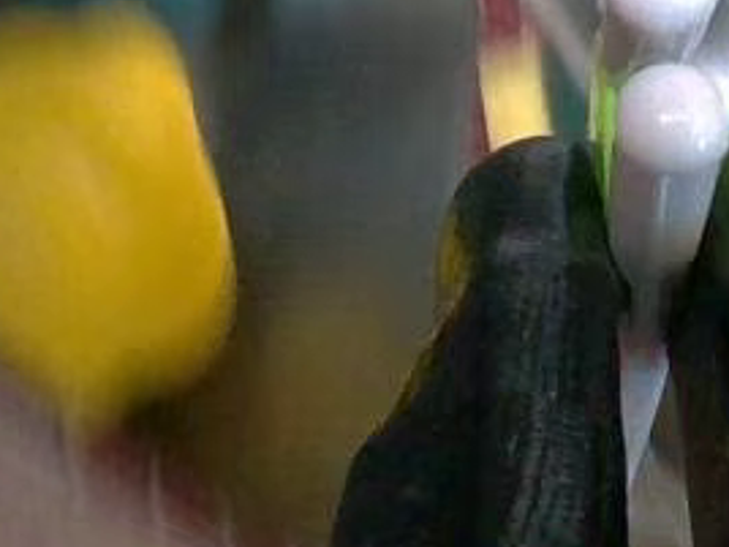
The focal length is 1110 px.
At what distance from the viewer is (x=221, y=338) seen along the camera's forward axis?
39.8 centimetres

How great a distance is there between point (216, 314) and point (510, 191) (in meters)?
0.31

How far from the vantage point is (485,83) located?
0.39 meters

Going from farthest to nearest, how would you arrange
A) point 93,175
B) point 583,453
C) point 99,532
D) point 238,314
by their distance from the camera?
point 238,314
point 93,175
point 99,532
point 583,453

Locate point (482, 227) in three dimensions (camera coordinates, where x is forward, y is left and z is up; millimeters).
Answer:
(83, -9, 4)

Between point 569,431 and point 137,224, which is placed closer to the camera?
point 569,431

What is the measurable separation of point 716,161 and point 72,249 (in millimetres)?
303

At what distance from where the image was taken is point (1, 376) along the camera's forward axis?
0.587 feet

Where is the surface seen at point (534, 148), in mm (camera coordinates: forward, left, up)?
(93, -15, 11)

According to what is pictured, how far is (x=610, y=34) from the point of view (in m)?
0.07

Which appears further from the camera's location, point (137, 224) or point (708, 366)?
point (137, 224)

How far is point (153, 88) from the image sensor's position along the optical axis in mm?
393

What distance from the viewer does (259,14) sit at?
485 millimetres

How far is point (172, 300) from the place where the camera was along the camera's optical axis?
14.81 inches

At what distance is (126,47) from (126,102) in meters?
0.02

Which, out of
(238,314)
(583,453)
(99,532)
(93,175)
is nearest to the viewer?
(583,453)

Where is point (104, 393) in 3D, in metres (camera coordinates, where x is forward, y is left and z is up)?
(0.346, 0.075, -0.034)

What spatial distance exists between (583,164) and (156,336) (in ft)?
0.95

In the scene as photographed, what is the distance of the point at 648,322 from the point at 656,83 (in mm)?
28

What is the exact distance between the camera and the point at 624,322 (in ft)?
0.30

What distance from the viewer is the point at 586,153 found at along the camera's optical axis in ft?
0.31

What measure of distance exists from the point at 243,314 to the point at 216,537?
0.635ft
